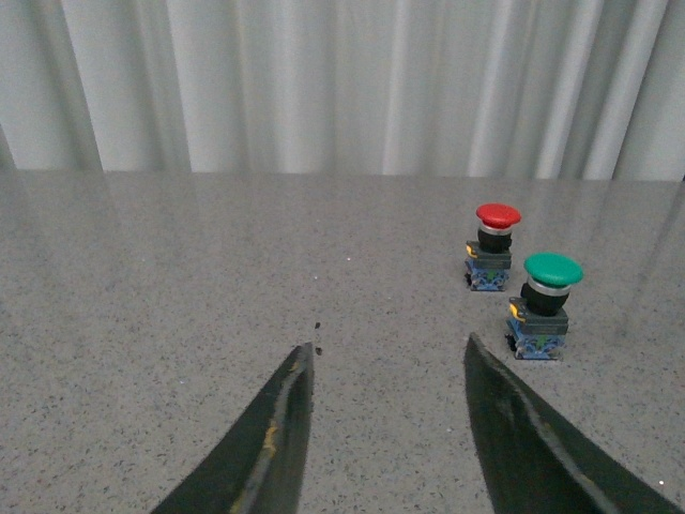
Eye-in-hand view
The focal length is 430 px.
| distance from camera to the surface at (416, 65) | 62.1 cm |
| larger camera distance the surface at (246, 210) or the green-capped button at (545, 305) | the surface at (246, 210) |
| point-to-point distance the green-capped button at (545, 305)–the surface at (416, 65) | 45.6 cm |
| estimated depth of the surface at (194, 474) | 6.2 cm |
